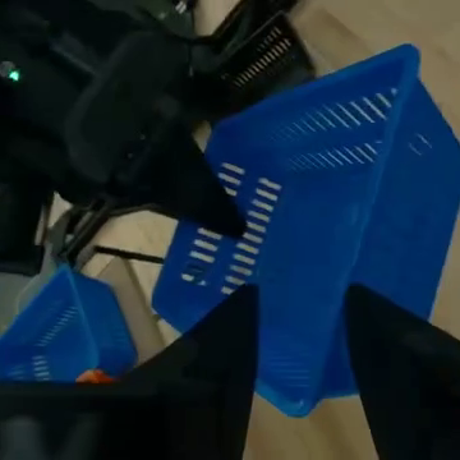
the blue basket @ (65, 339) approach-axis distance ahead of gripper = 29.3 cm
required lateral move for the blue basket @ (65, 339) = Left
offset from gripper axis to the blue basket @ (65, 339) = Left: 24.0 cm; down: 21.1 cm
